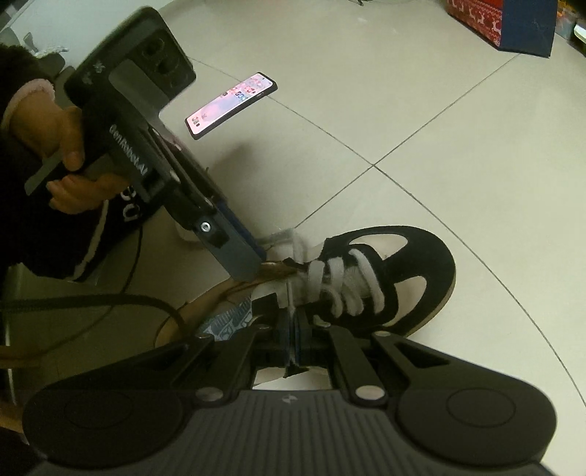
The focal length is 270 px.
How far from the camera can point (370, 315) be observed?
17.8 cm

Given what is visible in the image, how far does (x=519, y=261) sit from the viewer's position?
0.198 m

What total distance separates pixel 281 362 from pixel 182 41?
1.167 metres

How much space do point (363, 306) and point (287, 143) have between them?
246 mm

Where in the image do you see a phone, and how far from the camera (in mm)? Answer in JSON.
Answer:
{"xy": [231, 106], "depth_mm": 414}

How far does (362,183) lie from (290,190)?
82mm

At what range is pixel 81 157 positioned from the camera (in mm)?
142

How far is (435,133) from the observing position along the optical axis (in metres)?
0.281

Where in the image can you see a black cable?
(91, 303)

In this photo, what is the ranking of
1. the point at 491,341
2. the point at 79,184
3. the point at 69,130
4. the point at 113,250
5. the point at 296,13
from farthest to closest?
the point at 296,13 > the point at 113,250 > the point at 491,341 > the point at 79,184 > the point at 69,130

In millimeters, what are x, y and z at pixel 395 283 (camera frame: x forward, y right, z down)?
(187, 76, 26)

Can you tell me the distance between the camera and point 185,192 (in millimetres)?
132

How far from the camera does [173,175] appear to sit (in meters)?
0.118

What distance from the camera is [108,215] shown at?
34.3 cm

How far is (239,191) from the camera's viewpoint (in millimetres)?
333

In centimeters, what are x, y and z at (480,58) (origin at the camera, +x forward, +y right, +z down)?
(31.1, 34.7, -34.4)

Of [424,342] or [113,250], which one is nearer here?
[424,342]

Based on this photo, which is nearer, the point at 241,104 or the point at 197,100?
the point at 241,104

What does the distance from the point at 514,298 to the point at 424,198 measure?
0.139 metres
